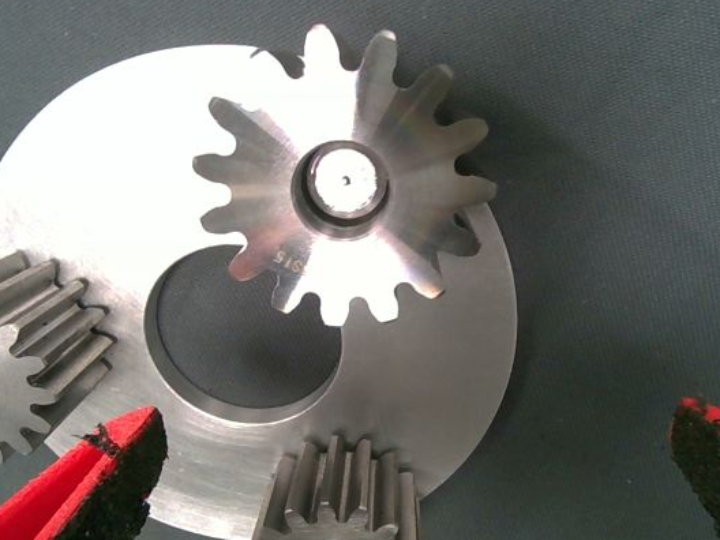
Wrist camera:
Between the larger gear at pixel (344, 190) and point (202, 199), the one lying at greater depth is point (202, 199).
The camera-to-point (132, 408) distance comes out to 0.143 m.
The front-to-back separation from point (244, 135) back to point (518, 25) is 0.026 m.
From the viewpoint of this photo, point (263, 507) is 0.126 m away.
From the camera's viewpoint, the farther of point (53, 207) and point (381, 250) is point (53, 207).
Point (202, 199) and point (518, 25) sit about 0.079 m from each other.
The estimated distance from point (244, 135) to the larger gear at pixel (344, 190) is 0.019 m.
